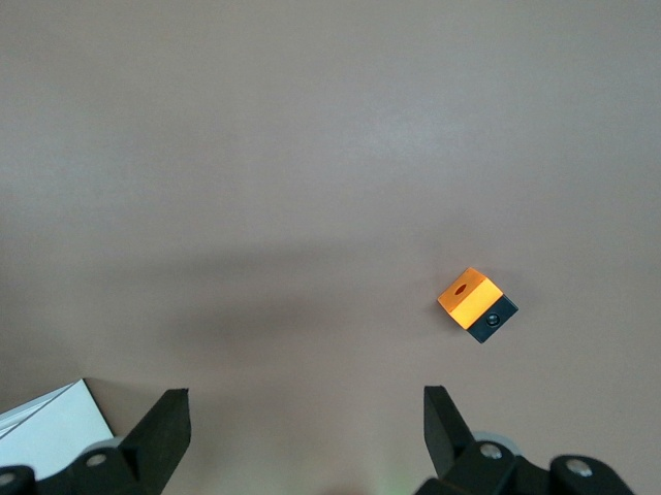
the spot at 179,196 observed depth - 603 millimeters
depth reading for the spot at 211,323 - 634 millimeters
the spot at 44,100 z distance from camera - 583 millimeters
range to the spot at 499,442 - 108 millimeters
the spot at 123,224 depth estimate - 611 millimeters
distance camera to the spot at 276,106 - 579 millimeters
